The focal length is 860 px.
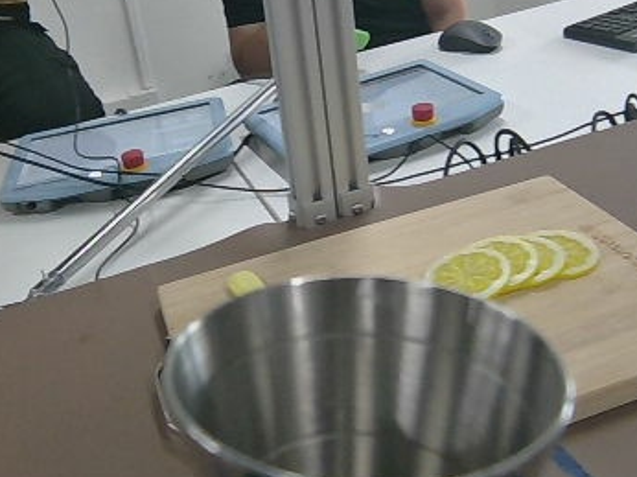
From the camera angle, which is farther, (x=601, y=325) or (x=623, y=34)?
(x=623, y=34)

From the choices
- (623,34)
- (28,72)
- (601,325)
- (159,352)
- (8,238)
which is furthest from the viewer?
(28,72)

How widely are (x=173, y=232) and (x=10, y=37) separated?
2.381 feet

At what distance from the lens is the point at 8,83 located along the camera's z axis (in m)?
1.399

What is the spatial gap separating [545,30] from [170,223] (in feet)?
2.520

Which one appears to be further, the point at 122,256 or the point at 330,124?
the point at 122,256

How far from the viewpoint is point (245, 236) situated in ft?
2.292

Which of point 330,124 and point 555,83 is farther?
point 555,83

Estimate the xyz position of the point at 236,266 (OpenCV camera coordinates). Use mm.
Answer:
(-61, 20, 638)

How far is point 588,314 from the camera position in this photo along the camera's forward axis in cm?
54.0

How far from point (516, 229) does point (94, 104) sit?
977mm

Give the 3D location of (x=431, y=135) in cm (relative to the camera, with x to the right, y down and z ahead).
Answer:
(13.8, -12.6, 104.3)

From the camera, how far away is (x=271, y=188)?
1027 millimetres

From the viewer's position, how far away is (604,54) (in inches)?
50.25

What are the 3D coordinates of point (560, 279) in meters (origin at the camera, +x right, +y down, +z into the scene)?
(0.159, 0.026, 0.573)

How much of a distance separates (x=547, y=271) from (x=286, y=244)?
8.09 inches

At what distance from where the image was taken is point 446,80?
1179 mm

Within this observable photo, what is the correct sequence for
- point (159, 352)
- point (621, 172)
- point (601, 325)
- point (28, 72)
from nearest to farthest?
point (601, 325) → point (159, 352) → point (621, 172) → point (28, 72)

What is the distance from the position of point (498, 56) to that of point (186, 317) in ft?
2.938

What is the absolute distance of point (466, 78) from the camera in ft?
3.809

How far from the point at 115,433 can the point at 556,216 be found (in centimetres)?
35.2

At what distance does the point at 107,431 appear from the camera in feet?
1.721

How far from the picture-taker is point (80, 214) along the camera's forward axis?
1029mm
